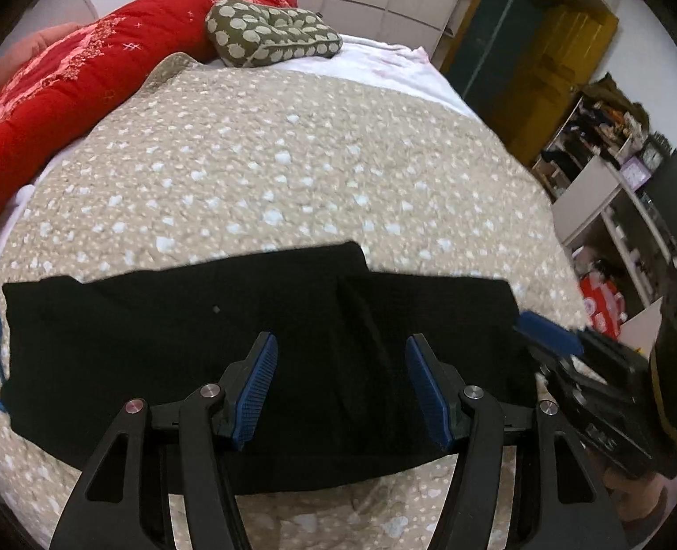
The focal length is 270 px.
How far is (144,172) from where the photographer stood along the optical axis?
0.218 meters

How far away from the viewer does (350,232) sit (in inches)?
9.20

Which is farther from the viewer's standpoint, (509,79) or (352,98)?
(509,79)

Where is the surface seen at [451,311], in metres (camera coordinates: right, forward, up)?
(0.084, 0.188, -0.027)

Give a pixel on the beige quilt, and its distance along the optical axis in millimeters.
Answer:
(278, 171), 257 millimeters

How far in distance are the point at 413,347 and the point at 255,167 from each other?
0.234 meters

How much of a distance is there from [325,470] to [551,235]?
1.465 ft

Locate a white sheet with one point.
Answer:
[379,61]

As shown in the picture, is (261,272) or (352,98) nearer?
(261,272)

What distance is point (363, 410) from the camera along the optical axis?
5.52 inches

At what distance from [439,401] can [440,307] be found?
12.3 centimetres

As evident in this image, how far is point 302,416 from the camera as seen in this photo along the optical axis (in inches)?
5.22

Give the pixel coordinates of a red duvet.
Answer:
(57, 96)

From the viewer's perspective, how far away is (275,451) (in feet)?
0.397

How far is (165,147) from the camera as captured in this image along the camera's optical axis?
24.6 cm

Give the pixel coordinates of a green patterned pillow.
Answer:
[273, 35]

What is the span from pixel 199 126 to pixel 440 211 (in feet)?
1.045

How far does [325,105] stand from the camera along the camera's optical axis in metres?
0.354

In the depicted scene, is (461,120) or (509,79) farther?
(509,79)

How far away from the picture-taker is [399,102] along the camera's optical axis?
0.447 meters

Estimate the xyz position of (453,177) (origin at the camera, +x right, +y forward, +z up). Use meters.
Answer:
(0.160, 0.337, 0.135)

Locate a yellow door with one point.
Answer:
(560, 65)
